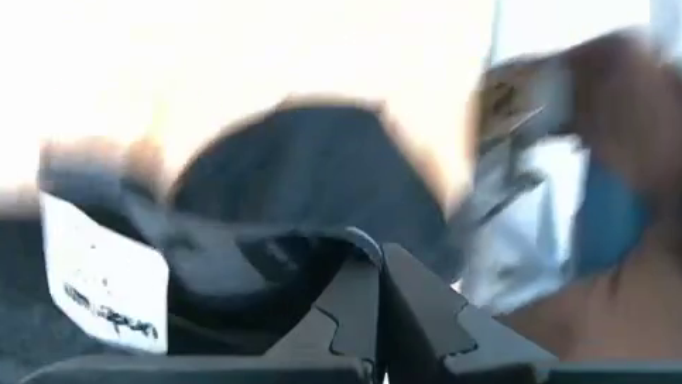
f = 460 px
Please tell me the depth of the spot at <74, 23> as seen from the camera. Roughly 198 millimetres.
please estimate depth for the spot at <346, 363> I'd estimate 35 millimetres.
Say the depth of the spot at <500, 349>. Approximately 61 millimetres.
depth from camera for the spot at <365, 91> About 281 millimetres from the camera.
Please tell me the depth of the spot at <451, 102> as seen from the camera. It's about 319 millimetres away.
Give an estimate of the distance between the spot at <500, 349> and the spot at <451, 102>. 277 millimetres or so.
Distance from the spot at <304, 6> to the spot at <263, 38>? Roughly 35 millimetres.
